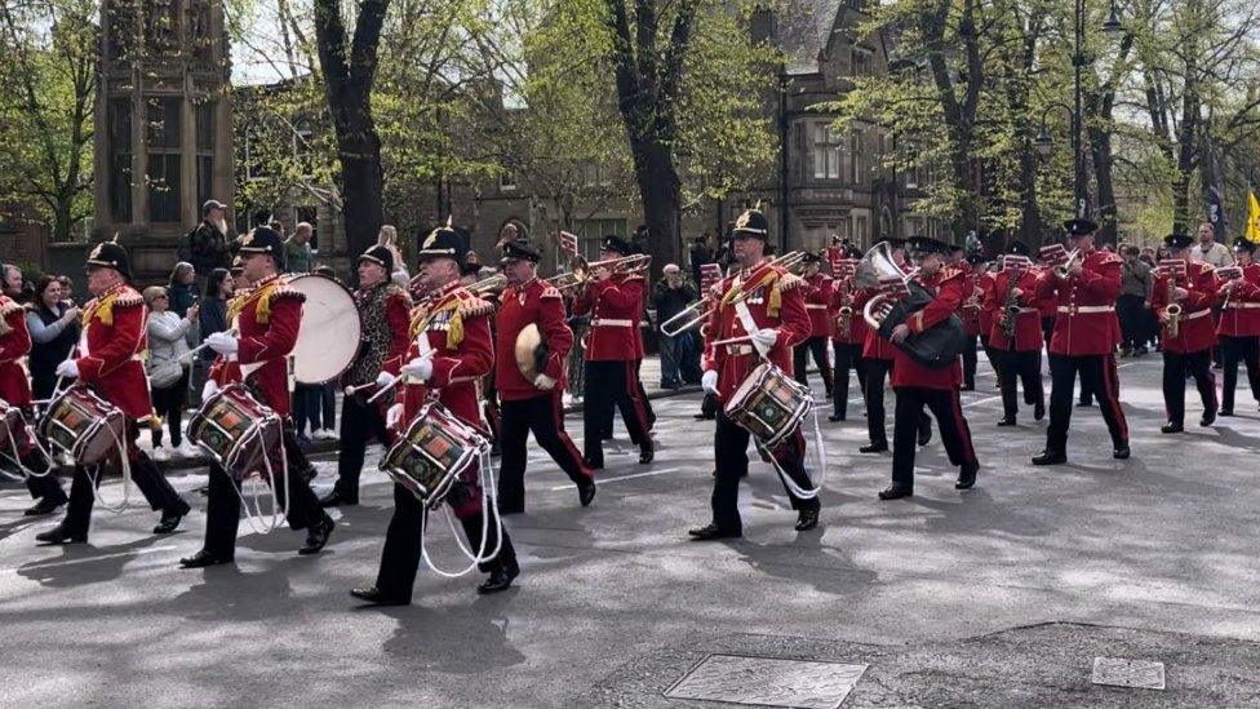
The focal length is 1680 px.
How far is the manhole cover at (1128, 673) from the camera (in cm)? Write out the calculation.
Edges: (1091, 670), (1165, 676)
True size ≈ 31.1 cm
Apparent size = √((1165 - 1091)² + (676 - 670)²) = 74 px
Distance from the camera = focal length · true size / apparent size = 1680 · 31.1 / 74 = 706.1 cm
